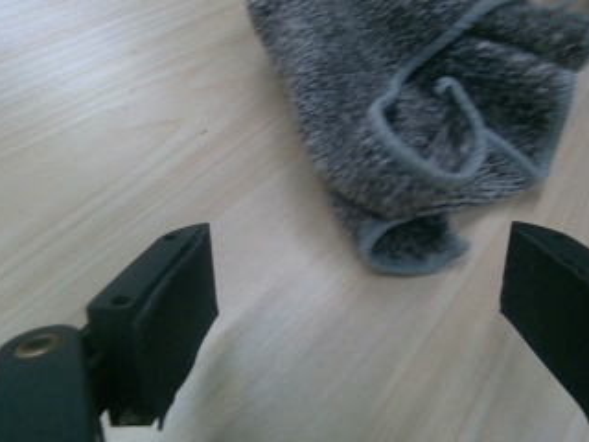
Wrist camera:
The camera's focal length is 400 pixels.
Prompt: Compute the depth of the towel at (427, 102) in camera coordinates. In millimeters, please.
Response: about 155 millimeters

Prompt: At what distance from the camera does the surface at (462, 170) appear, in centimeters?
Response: about 11.6 centimeters

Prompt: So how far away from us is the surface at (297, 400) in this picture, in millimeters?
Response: about 113 millimeters

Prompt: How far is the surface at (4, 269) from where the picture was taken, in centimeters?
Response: about 13.0 centimeters

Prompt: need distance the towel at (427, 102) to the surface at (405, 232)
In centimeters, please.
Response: about 5.5 centimeters

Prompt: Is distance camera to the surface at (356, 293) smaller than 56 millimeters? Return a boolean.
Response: false

